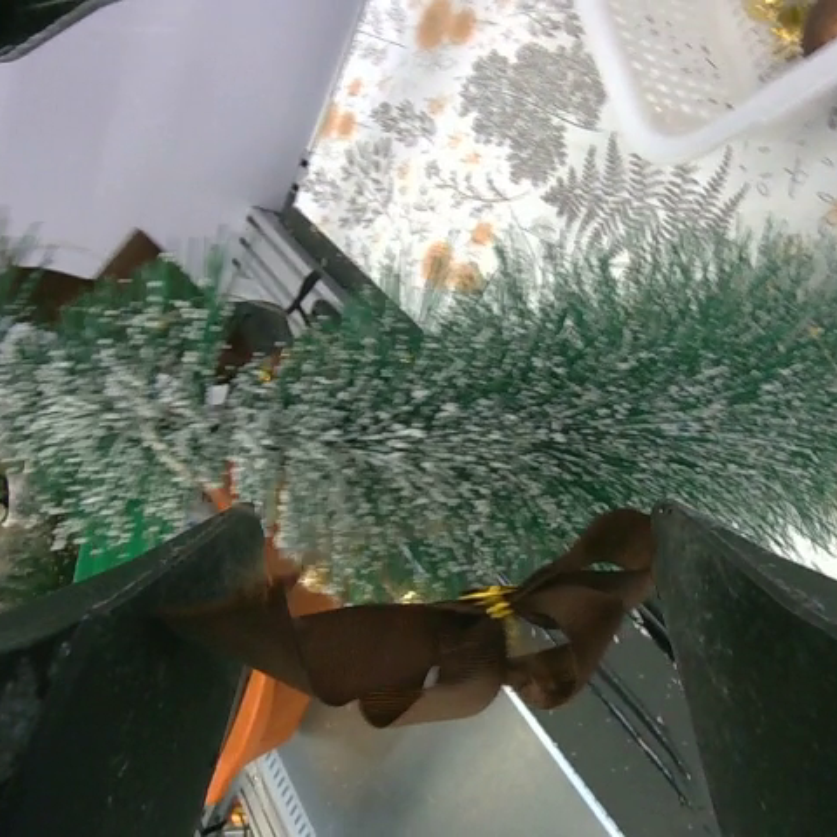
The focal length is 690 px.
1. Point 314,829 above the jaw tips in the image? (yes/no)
no
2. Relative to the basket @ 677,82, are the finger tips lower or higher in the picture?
lower
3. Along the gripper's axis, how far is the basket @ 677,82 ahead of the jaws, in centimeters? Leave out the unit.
30
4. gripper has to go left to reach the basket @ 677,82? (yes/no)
no
